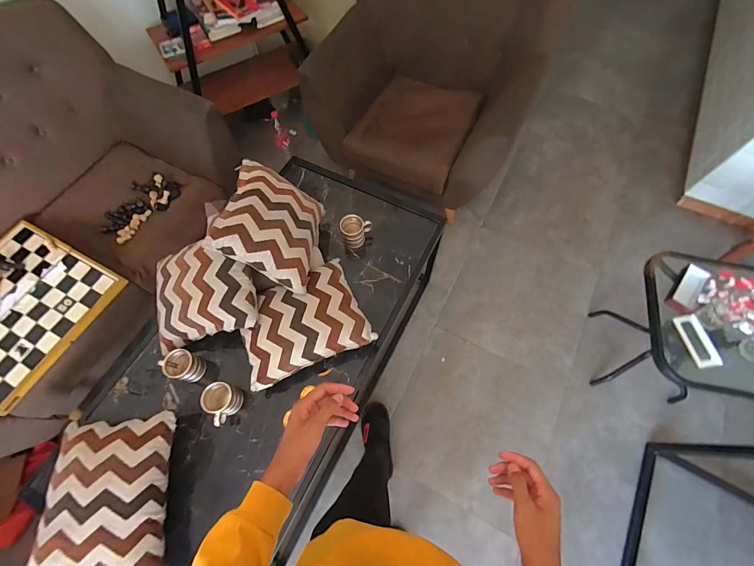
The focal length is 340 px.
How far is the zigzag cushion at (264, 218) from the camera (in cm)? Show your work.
Endpoints: (212, 219), (311, 268)
Actual size ≈ 30.2 cm
Size in pixels = √((311 - 212)² + (268 - 219)²) = 110 px
Distance from the camera = focal length · actual size / size in pixels = 340 · 30.2 / 110 = 93.3 cm
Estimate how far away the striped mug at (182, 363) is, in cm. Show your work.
Endpoints: (159, 364), (206, 364)
Actual size ≈ 13.3 cm
Size in pixels = 206 - 159 = 47 px
Distance from the camera = focal length · actual size / size in pixels = 340 · 13.3 / 47 = 96.2 cm
